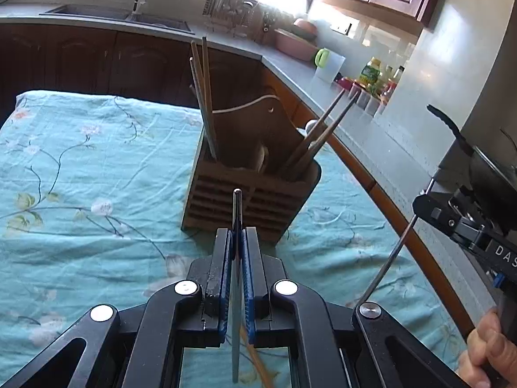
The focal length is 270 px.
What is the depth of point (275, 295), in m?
0.070
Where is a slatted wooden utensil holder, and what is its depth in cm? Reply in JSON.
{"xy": [272, 202], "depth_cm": 33.4}
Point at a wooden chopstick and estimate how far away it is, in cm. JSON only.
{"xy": [304, 144], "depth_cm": 35.1}
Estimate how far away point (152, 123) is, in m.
0.538
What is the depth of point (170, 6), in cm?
146.2
